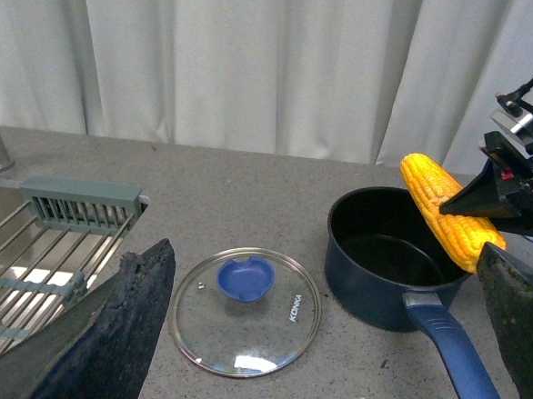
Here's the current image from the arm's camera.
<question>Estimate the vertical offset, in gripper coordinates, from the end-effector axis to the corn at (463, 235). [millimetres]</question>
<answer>down 127 mm</answer>
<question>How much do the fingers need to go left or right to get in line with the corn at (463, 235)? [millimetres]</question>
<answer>right 141 mm</answer>
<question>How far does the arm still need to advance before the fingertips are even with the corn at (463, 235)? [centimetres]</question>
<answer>17 cm</answer>
